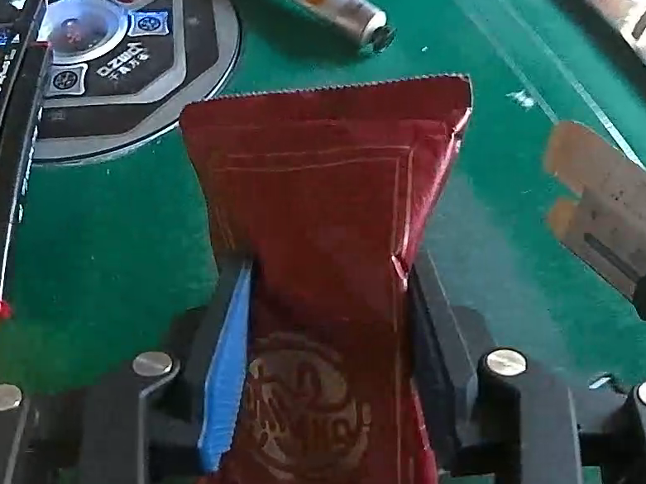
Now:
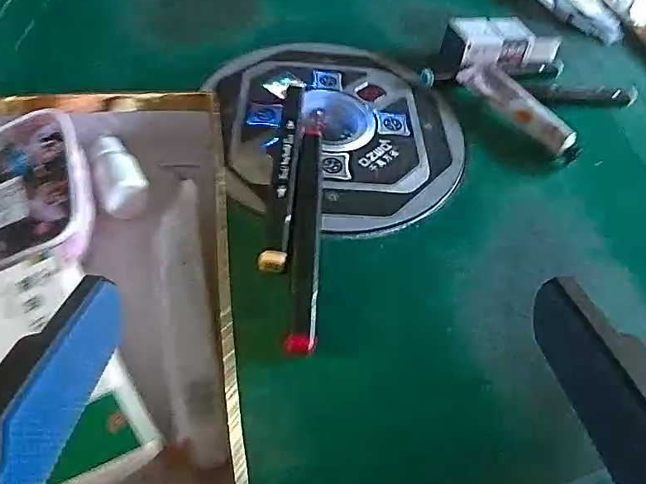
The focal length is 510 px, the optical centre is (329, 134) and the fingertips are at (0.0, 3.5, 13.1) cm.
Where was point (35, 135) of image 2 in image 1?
out of view
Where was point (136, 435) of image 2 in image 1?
out of view
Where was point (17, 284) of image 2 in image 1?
out of view
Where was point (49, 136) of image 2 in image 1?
out of view
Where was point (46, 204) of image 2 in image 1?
out of view
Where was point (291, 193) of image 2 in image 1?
[0, 118]
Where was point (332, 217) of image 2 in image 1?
[53, 142]
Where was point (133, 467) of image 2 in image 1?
out of view
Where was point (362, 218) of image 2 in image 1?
[90, 139]
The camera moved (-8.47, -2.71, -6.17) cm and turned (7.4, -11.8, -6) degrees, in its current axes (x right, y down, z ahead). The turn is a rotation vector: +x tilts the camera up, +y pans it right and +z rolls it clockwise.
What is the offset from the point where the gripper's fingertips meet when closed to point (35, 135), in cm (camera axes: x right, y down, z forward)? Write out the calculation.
Same point in image 1: out of view, so can't triangulate
Estimated depth ≈ 25.8 cm
Right of the camera ≈ -16.9 cm
Down from the camera ≈ 0.1 cm
From the fingertips = (right, down, depth) − fingertips = (-16.9, 0.1, 25.8) − (0.0, 3.5, 13.1) = (-16.9, -3.4, 12.7) cm
Between the fingers? no
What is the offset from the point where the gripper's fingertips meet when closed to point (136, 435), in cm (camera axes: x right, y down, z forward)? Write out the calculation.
Same point in image 1: out of view, so can't triangulate
Estimated depth ≈ 15.0 cm
Right of the camera ≈ -6.9 cm
Down from the camera ≈ 10.8 cm
From the fingertips = (right, down, depth) − fingertips = (-6.9, 10.8, 15.0) − (0.0, 3.5, 13.1) = (-6.9, 7.3, 1.9) cm
Between the fingers? no
